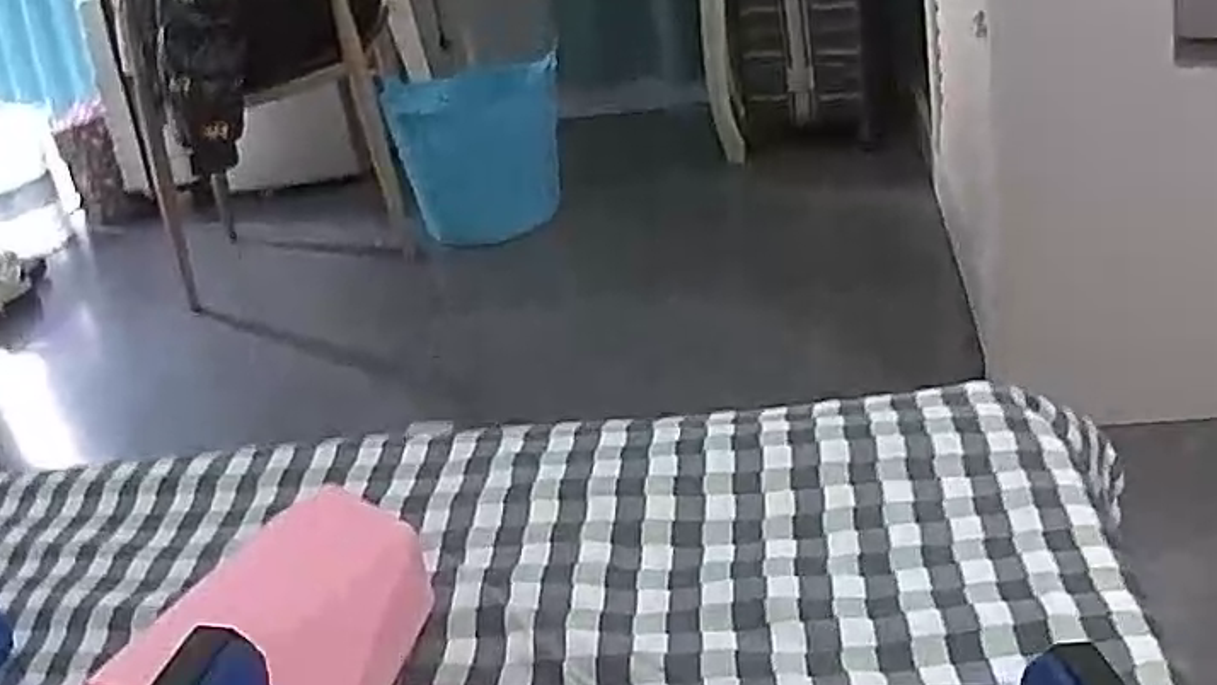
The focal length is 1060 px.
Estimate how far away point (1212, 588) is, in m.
0.948
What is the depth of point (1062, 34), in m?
0.983
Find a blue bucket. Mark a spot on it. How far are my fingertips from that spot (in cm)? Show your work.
Where the fingertips would meet: pixel (657, 649), depth: about 12.9 cm
Blue bucket: pixel (481, 138), depth: about 192.9 cm
Ahead = object depth - fingertip depth = 192.9 - 12.9 = 180.0 cm
Right of the fingertips: about -31.4 cm
Down from the fingertips: about -45.1 cm
Straight-line distance = sqrt(ahead^2 + right^2 + down^2) = sqrt(180.0^2 + (-31.4)^2 + (-45.1)^2) = 188.2 cm
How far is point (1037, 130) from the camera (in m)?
1.038
